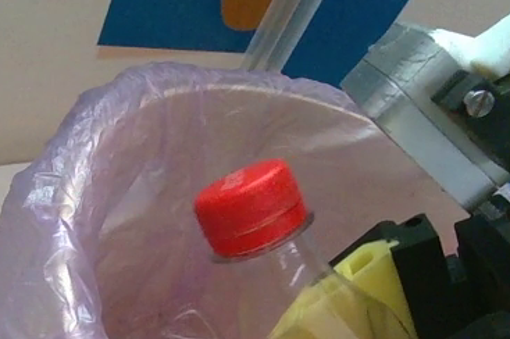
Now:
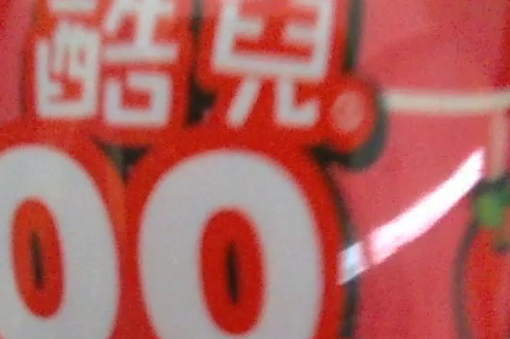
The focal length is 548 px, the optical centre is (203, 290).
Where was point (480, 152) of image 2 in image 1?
out of view
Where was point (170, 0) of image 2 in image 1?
out of view
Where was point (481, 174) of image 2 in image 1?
out of view
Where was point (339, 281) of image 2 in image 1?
out of view
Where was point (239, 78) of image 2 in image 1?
out of view
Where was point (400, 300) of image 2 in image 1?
out of view
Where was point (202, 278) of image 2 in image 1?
out of view
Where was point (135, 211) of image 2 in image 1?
out of view
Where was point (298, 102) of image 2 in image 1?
out of view
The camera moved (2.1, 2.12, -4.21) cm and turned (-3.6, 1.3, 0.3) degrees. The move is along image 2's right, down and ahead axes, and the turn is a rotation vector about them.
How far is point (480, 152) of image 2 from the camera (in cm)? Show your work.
In image 1: out of view, so can't triangulate
Depth ~ 5.5 cm
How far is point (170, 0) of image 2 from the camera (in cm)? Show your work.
In image 1: out of view, so can't triangulate
Depth ~ 5.0 cm
